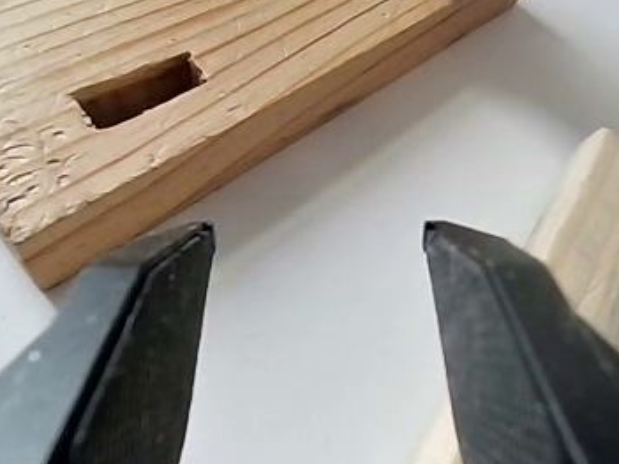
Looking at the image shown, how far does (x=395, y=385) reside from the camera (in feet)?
0.475

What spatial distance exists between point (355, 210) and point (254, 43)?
6.2cm

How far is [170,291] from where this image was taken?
0.081 meters

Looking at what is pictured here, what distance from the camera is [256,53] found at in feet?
0.544

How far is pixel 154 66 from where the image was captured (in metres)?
0.157

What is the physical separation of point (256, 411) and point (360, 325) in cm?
3.6

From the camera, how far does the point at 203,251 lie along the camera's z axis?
9.7 centimetres

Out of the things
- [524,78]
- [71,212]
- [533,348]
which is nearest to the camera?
[533,348]

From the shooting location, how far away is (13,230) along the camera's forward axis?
4.96 inches

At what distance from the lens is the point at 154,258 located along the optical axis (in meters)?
0.080

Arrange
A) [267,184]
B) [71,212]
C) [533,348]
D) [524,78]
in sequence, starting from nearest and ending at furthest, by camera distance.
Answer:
[533,348] → [71,212] → [267,184] → [524,78]

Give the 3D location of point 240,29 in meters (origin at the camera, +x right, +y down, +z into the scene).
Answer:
(-0.022, -0.065, 0.170)

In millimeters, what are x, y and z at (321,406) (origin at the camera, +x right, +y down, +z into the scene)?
(3, 44, 139)

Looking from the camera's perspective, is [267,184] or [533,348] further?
[267,184]

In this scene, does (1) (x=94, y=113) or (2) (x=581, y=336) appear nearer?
(2) (x=581, y=336)

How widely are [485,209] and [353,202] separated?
0.153ft

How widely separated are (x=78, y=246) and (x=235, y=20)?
8.5cm

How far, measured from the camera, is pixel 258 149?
16.8 centimetres

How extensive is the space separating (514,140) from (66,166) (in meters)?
0.151

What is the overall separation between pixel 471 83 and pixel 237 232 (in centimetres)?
11.5

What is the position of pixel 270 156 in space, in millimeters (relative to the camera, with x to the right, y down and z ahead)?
(-13, -25, 175)

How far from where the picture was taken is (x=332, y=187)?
174 mm
